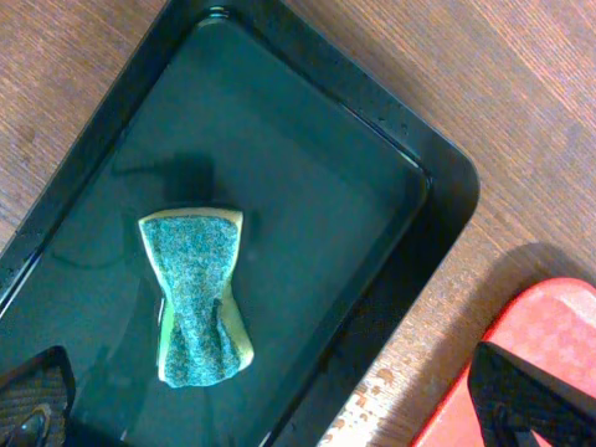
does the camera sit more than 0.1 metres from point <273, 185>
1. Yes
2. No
1
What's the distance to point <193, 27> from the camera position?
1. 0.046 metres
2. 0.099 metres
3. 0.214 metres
3
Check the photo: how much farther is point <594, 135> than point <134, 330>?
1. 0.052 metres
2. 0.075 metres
2
